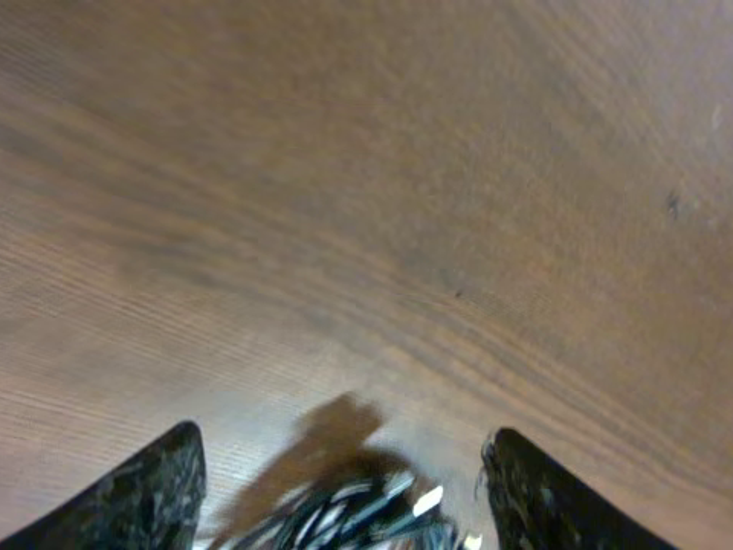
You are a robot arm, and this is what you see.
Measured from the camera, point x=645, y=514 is 0.35 m away.
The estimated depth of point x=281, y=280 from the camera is 0.20 m.
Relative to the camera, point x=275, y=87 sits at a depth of 0.18 m.
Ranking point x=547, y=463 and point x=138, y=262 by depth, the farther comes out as point x=138, y=262.
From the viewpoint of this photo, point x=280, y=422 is 0.21 m away.
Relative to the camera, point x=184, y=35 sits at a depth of 0.17 m.
